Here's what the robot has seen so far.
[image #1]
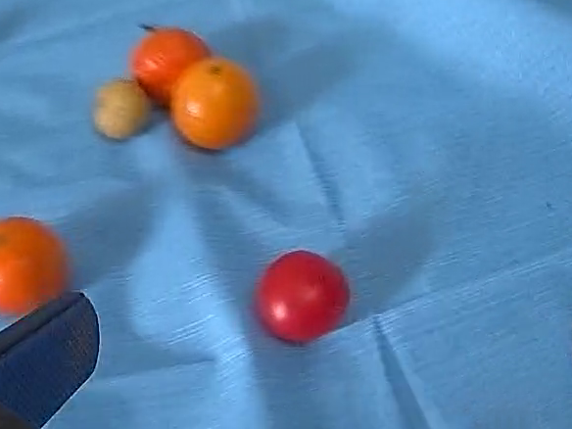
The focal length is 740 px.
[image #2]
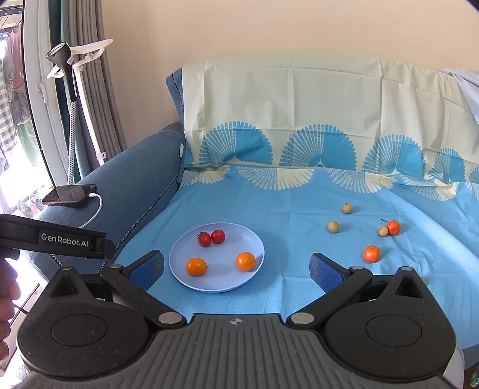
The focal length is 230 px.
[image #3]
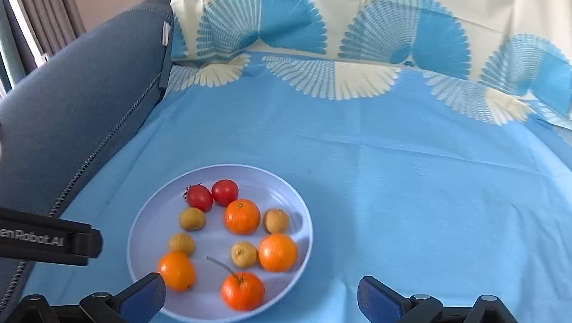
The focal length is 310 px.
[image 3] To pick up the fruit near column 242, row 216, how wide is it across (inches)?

Roughly 1.6 in.

